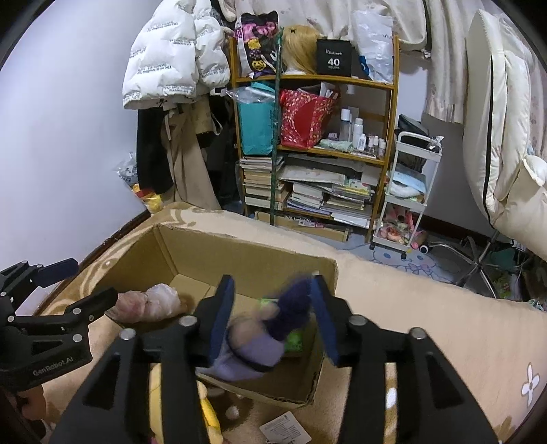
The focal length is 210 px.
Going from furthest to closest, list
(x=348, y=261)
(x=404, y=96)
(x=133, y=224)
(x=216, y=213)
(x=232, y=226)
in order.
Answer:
1. (x=133, y=224)
2. (x=404, y=96)
3. (x=216, y=213)
4. (x=232, y=226)
5. (x=348, y=261)

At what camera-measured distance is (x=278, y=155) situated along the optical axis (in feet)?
3.085

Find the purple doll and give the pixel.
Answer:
(260, 336)

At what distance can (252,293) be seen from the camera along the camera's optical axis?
0.942ft

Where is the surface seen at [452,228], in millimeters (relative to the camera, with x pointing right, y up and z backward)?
(1124, -13, -961)

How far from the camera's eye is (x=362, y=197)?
2.983ft

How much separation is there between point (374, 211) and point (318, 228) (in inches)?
11.76

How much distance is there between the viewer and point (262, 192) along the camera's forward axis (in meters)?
1.040

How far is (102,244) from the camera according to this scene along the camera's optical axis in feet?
3.084

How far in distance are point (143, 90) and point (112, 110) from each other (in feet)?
1.648

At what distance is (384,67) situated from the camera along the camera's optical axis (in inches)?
21.25

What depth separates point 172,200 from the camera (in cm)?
104.6

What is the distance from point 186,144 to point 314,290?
1.022 m

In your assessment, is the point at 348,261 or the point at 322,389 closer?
the point at 322,389

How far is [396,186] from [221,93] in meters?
0.831

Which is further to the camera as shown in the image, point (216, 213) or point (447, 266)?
point (447, 266)

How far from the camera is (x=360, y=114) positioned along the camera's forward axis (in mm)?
861

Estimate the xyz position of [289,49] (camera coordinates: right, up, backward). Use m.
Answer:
(0.071, 0.735, -0.644)
